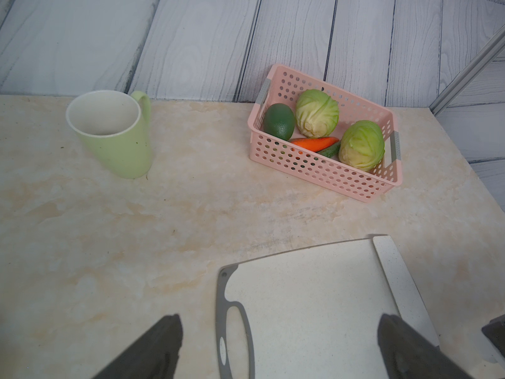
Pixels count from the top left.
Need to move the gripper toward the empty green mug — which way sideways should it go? Left
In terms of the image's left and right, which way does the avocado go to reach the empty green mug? Left
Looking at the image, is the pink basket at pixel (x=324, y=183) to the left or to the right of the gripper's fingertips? Right
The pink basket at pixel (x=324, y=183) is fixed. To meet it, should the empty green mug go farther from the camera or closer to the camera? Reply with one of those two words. Farther
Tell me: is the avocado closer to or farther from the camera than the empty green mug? Farther
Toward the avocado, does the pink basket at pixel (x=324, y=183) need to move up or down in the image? Up
